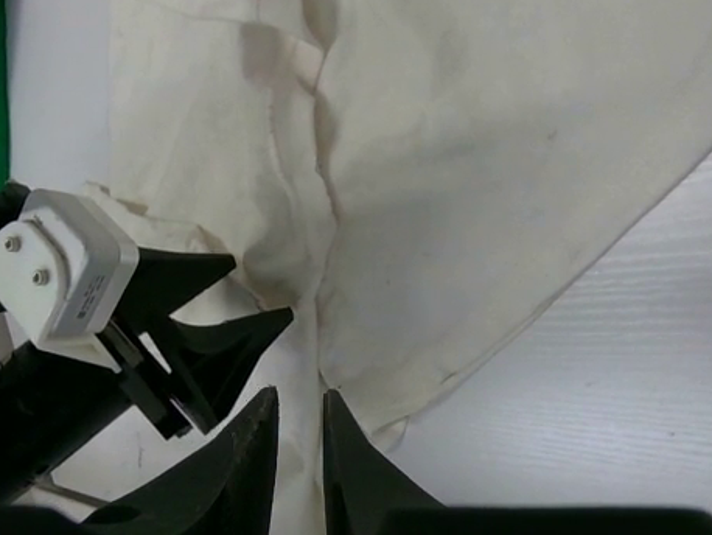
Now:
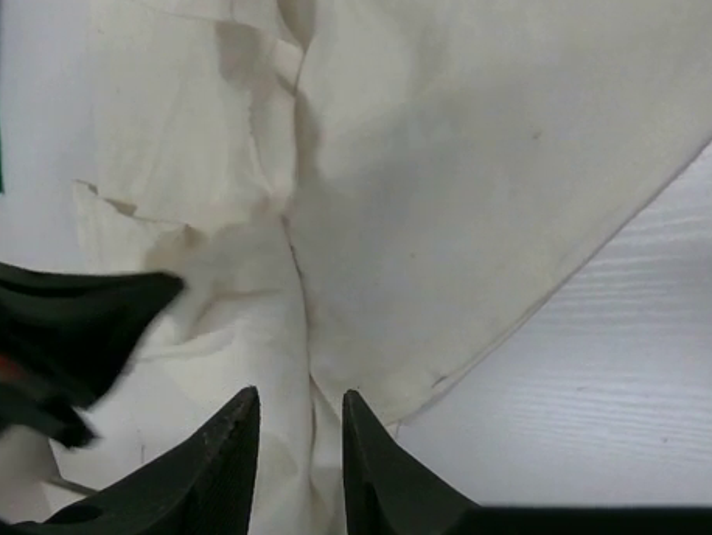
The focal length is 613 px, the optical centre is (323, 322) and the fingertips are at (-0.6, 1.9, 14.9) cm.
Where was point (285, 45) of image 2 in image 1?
[307, 47]
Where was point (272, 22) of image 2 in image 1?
[296, 24]
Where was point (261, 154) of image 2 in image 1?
[281, 153]
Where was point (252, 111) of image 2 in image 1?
[273, 110]
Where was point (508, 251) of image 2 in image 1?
[521, 249]
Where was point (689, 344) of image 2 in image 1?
[697, 338]
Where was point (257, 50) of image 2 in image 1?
[279, 51]
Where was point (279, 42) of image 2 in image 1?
[301, 44]
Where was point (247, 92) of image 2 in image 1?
[269, 91]
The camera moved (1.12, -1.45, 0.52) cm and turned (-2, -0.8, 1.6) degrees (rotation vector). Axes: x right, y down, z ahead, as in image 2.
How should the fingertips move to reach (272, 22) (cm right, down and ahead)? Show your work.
Match in image 1: (296, 24)
Lens distortion: small
With the camera's turn undone = (296, 24) rotated by (2, 0.8, -1.6) degrees = (295, -2)
Shift in y = -2 − 22 = -24 px
Pixels from centre = -2 − 322 = -324 px
Depth = (focal length × move down − pixels from centre × move ahead) ÷ shift = (613 × (-1.45) − (-324) × 0.52) ÷ (-24) = (-888.85 − (-168.48)) ÷ (-24) = -720.37 ÷ (-24) = 30.0 cm
Right of the camera = (x − centre x) × depth ÷ focal length = (272 − 323) × 30.0 ÷ 613 = -2.5 cm
Down from the camera = (y − centre y) × depth ÷ focal length = (22 − 322) × 30.0 ÷ 613 = -14.7 cm
Offset = (right, down, depth) − fingertips = (-2.5, -14.7, 30.0) − (-0.6, 1.9, 14.9) = (-1.9, -16.6, 15.1) cm
If I closed now, would that point be between the fingertips? no
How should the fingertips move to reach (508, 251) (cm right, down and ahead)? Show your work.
Match in image 1: (521, 249)
Lens distortion: small
With the camera's turn undone = (521, 249) rotated by (2, 0.8, -1.6) degrees = (529, 221)
Shift in y = 221 − 251 = -30 px
Pixels from centre = 221 − 322 = -101 px
Depth = (focal length × move down − pixels from centre × move ahead) ÷ shift = (613 × (-1.45) − (-101) × 0.52) ÷ (-30) = (-888.85 − (-52.52)) ÷ (-30) = -836.33 ÷ (-30) = 27.9 cm
Right of the camera = (x − centre x) × depth ÷ focal length = (508 − 323) × 27.9 ÷ 613 = 8.4 cm
Down from the camera = (y − centre y) × depth ÷ focal length = (251 − 322) × 27.9 ÷ 613 = -3.2 cm
Offset = (right, down, depth) − fingertips = (8.4, -3.2, 27.9) − (-0.6, 1.9, 14.9) = (9.0, -5.1, 13.0) cm
If I closed now, would that point be between the fingertips? no
